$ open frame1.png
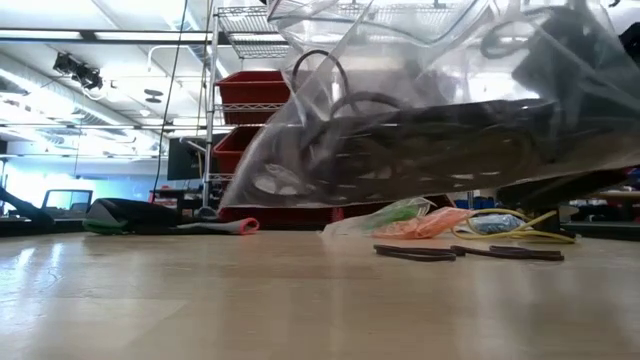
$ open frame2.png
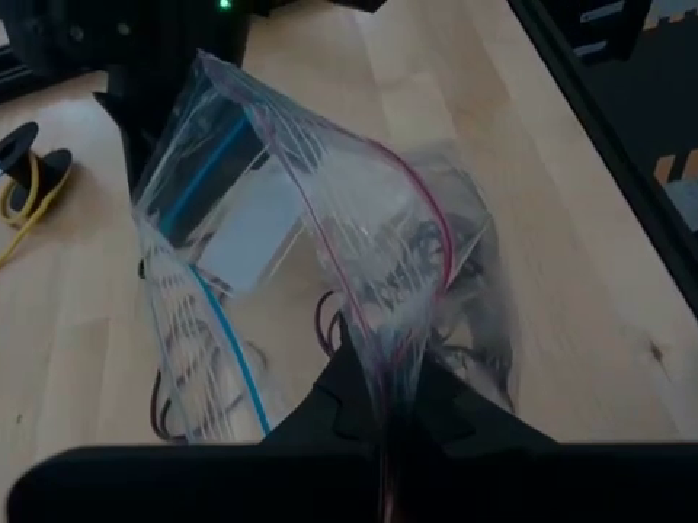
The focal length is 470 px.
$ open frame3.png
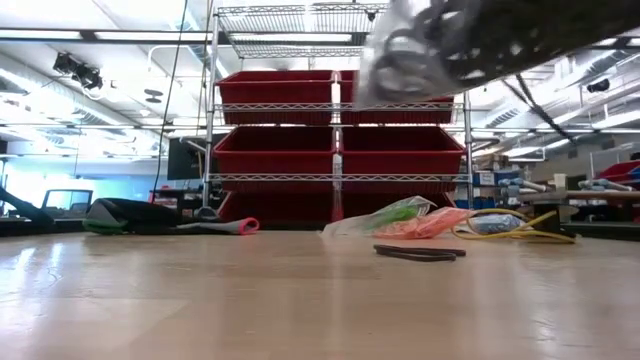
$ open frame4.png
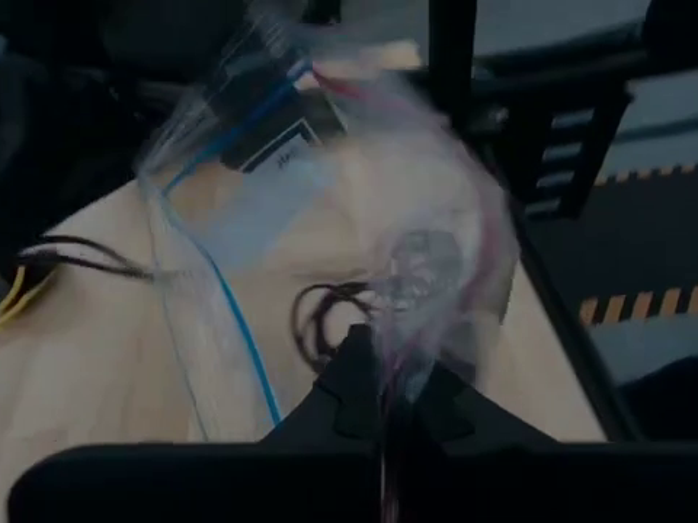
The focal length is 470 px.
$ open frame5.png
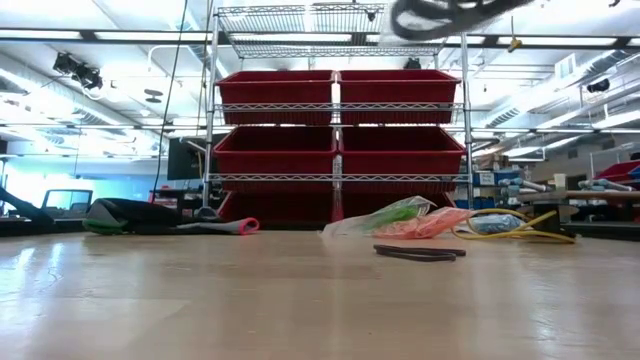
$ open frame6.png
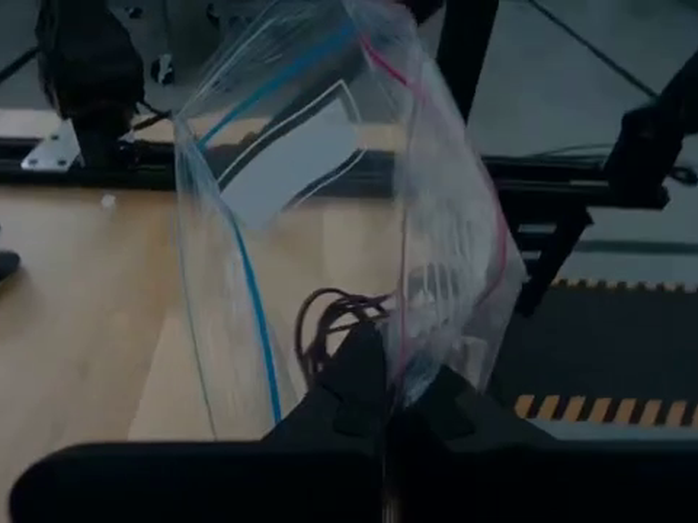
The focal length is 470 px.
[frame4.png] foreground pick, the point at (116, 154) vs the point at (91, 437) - the point at (116, 154)
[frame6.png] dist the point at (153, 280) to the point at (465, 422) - 39.2 cm
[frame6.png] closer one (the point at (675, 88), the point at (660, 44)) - the point at (675, 88)
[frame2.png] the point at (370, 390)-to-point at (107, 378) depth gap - 21.6 cm
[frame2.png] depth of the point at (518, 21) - 36.0 cm
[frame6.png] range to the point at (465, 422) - 6.4 cm
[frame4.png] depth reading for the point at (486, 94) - 47.9 cm
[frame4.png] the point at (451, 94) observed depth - 47.5 cm
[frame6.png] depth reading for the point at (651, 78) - 278.2 cm
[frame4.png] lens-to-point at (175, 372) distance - 32.7 cm
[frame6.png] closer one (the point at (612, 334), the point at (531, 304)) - the point at (531, 304)
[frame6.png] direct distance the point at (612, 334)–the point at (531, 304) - 85.6 cm
